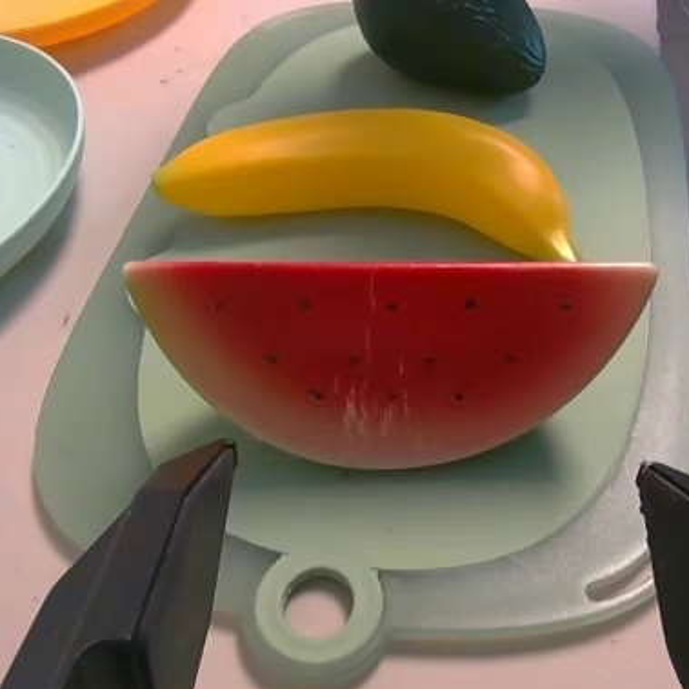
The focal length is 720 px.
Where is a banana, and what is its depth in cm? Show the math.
Position in the image: (448, 164)
Opposite edges: (192, 146), (563, 195)
Size in the image = √((563 - 192)² + (195 - 146)²) = 374 px
Real size ≈ 13.6 cm
Distance = focal length × real size / size in the image = 720 × 13.6 / 374 = 26.2 cm
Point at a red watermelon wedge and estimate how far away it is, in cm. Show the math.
Position in the image: (355, 364)
Opposite edges: (173, 365), (604, 365)
Size in the image = 604 - 173 = 431 px
Real size ≈ 11.0 cm
Distance = focal length × real size / size in the image = 720 × 11.0 / 431 = 18.4 cm
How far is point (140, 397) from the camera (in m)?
0.24
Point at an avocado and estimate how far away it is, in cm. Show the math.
Position in the image: (477, 46)
Opposite edges: (371, 48), (544, 48)
Size in the image = 544 - 371 = 173 px
Real size ≈ 7.5 cm
Distance = focal length × real size / size in the image = 720 × 7.5 / 173 = 31.2 cm
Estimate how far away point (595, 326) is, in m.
0.17
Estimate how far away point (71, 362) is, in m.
0.25
